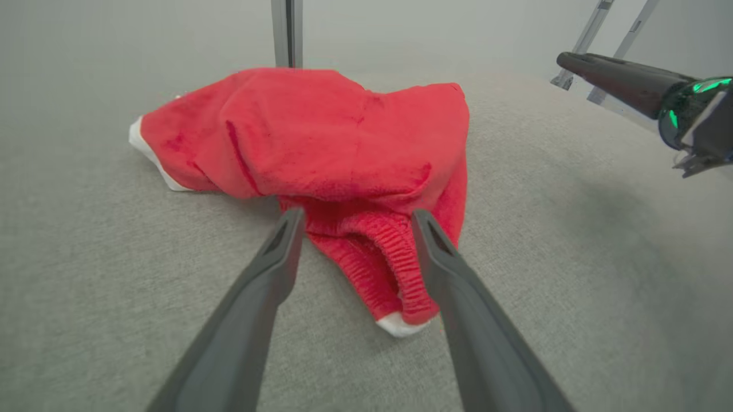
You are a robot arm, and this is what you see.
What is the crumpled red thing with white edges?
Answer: It is a piece of red cloth that looks like a garment.
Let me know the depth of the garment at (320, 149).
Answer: approximately 14.5 cm
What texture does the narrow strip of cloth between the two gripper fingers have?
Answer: It has a ribbed texture.
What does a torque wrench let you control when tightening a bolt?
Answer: It lets you control how much twisting force is applied to the bolt.
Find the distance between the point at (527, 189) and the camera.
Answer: approximately 24.5 cm
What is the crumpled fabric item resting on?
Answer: It is resting on a flat grey surface.
